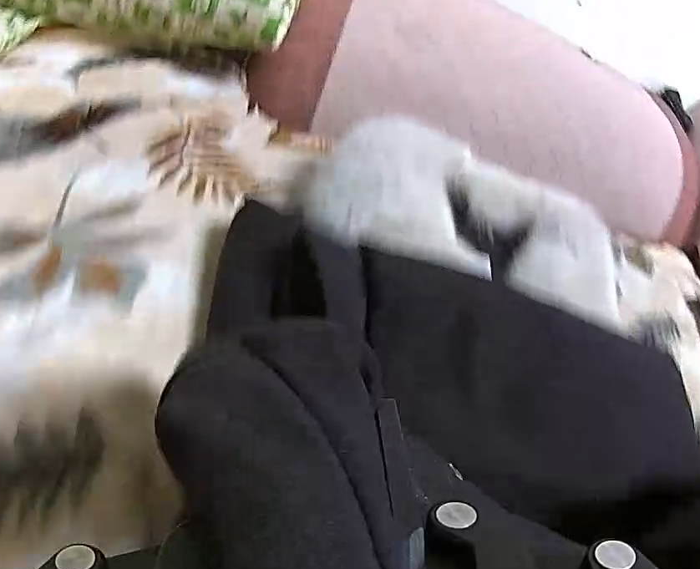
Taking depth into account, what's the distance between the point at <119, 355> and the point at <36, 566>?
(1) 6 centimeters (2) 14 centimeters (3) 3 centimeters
(2)
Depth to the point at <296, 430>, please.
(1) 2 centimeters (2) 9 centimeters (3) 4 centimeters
(2)
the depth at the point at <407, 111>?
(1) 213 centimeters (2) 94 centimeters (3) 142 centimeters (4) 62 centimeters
(4)
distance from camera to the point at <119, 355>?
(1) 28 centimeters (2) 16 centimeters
(1)
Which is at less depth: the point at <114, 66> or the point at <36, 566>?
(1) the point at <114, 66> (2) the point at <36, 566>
(2)
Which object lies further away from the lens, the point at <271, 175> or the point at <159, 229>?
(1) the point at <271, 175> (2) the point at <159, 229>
(1)
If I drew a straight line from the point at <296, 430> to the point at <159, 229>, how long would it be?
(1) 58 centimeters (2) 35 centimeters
(2)
